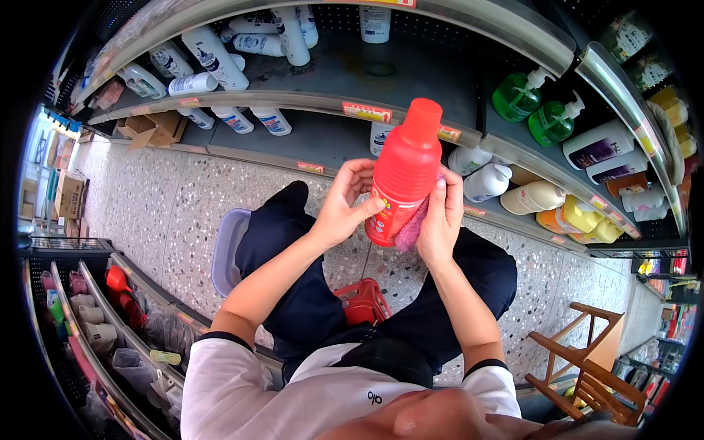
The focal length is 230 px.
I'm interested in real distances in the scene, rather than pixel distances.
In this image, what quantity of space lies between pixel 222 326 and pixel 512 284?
50.8 centimetres

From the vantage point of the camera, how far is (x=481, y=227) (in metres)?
0.843

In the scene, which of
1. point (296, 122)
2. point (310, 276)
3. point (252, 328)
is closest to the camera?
point (252, 328)

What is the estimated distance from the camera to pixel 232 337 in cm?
23.5

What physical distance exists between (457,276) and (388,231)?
12.1 centimetres

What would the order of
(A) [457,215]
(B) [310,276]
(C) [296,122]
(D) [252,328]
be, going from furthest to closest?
1. (C) [296,122]
2. (B) [310,276]
3. (D) [252,328]
4. (A) [457,215]

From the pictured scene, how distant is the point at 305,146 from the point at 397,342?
0.659 meters

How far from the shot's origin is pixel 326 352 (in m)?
0.395

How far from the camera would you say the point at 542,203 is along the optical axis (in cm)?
53.8

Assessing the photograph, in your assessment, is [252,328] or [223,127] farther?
[223,127]

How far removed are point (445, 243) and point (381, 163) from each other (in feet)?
0.427

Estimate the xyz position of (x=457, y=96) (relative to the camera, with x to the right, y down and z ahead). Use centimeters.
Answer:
(20.3, -27.0, 39.3)

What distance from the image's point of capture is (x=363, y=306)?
642 mm

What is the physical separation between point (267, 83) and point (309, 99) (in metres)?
0.138

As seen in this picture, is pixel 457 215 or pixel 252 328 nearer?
pixel 457 215

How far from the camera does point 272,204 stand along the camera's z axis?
1.344 ft

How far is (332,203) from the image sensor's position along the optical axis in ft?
0.962

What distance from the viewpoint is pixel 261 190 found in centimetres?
86.6

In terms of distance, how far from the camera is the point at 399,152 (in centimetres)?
21.3

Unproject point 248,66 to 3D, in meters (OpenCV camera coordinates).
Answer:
(-0.298, -0.412, 0.427)

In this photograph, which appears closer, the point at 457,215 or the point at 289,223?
the point at 457,215

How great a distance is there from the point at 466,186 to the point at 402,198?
1.748ft

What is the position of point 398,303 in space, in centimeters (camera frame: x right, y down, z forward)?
(13.9, 30.9, 82.7)
